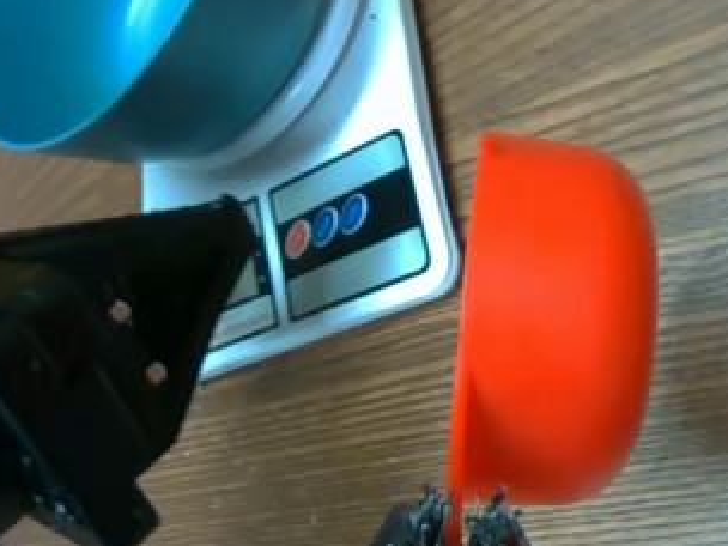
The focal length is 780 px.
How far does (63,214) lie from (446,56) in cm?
25.6

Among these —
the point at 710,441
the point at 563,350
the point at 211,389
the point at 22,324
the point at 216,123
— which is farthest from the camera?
the point at 211,389

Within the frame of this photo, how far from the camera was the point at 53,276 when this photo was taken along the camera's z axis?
18.4cm

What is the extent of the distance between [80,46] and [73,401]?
0.24m

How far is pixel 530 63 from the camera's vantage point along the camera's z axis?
0.28 m

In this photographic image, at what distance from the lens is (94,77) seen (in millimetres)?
364

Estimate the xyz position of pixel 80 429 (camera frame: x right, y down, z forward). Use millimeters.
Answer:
(-61, 34, 179)

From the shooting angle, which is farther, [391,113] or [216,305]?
[391,113]

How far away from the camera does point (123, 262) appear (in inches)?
8.60

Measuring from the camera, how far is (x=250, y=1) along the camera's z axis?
0.851 ft

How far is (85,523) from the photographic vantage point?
0.18m

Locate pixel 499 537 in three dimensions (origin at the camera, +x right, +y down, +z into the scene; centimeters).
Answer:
(1.4, 2.8, 8.1)

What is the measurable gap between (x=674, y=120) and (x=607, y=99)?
0.087 feet

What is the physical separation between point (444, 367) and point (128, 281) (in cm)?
11.3

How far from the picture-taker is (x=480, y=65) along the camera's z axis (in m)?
0.30

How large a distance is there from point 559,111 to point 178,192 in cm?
17.7

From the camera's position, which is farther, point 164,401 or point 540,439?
point 164,401

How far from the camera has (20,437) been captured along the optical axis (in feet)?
0.56

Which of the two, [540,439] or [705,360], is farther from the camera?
[705,360]

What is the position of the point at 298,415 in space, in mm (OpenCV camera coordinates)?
(-25, 57, 318)

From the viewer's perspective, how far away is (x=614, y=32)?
264 mm

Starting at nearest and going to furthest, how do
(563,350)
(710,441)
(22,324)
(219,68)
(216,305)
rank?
(563,350) < (22,324) < (710,441) < (216,305) < (219,68)

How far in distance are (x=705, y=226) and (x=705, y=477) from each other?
0.248 ft
